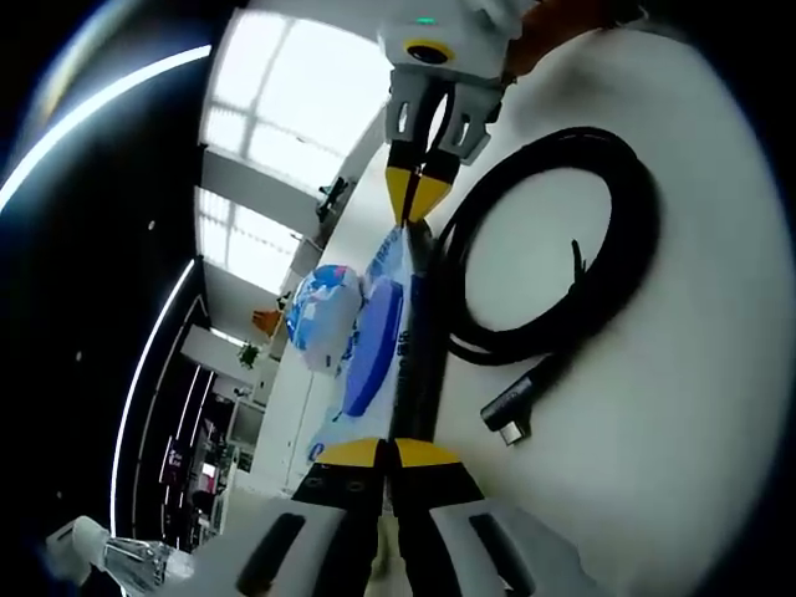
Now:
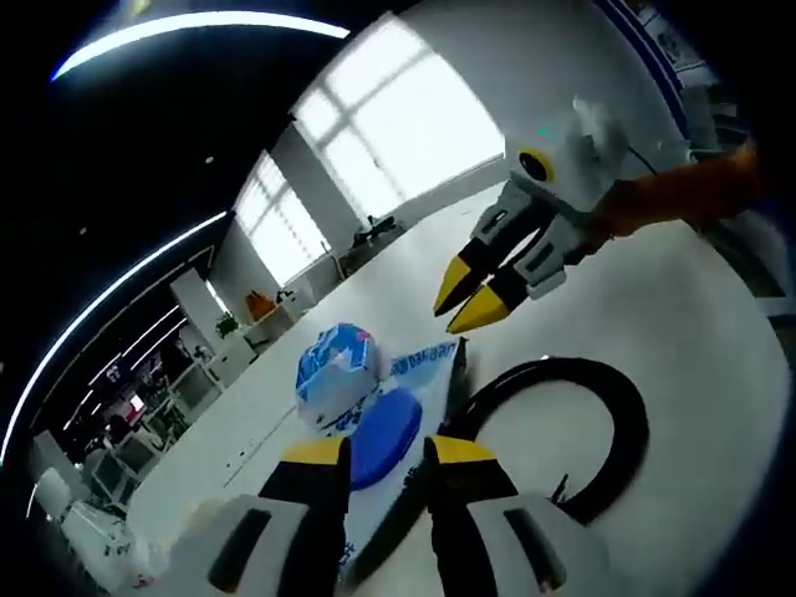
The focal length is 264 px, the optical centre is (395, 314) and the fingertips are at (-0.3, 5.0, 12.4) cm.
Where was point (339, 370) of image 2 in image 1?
[320, 302]
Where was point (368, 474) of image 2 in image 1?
[364, 387]
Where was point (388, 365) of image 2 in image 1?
[367, 275]
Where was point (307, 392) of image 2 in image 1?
[304, 340]
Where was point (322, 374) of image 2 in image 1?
[309, 315]
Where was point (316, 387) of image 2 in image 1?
[310, 332]
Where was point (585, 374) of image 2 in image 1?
[552, 157]
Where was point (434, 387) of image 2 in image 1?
[405, 263]
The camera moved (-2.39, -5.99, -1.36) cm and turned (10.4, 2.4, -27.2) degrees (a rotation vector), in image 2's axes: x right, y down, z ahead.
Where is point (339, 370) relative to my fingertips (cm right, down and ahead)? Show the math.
Same point in image 1: (320, 302)
Lens distortion: small
Corrected for the turn = (320, 302) rotated by (-10.4, -2.4, 27.2) degrees = (311, 312)
Disparity in y = 312 - 370 = -58 px
Pixels from centre = 312 - 314 = -2 px
Depth = (focal length * move down - pixels from centre * move ahead) / disparity = (264 * (-5.99) - (-2) * (-1.36)) / (-58) = (-1581.36 - 2.72) / (-58) = -1584.08 / (-58) = 27.3 cm
Right of the camera: about -5.9 cm
Down from the camera: about 5.9 cm
Offset = (right, down, depth) - fingertips = (-5.9, 5.9, 27.3) - (-0.3, 5.0, 12.4) = (-5.6, 0.9, 14.9) cm
Between the fingers? no
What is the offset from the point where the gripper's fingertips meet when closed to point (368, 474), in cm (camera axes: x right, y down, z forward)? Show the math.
Same point in image 1: (364, 387)
Lens distortion: too large to triangulate
Depth: about 15.9 cm
Right of the camera: about -1.8 cm
Down from the camera: about 11.1 cm
Offset = (right, down, depth) - fingertips = (-1.8, 11.1, 15.9) - (-0.3, 5.0, 12.4) = (-1.5, 6.1, 3.5) cm
Between the fingers? no
